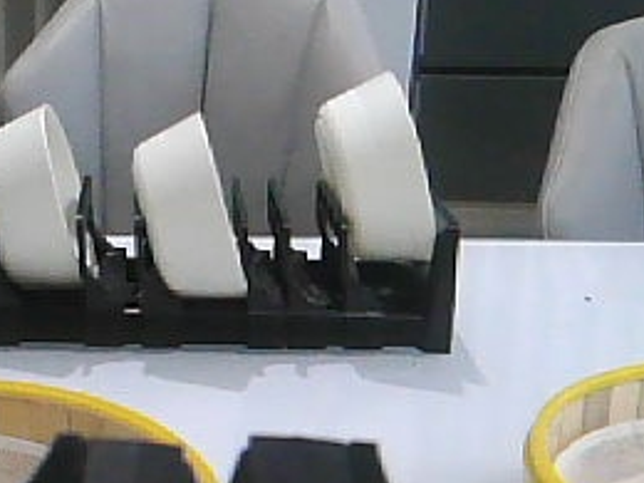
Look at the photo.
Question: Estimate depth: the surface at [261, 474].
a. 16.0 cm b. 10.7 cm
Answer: b

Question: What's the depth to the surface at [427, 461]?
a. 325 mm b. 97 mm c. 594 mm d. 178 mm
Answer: c

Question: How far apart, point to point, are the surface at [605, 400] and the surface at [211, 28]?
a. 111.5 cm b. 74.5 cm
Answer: a

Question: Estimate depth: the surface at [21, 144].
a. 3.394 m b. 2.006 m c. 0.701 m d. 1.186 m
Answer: c

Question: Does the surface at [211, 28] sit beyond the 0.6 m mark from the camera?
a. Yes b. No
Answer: a

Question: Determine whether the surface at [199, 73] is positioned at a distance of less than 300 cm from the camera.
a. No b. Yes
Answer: b

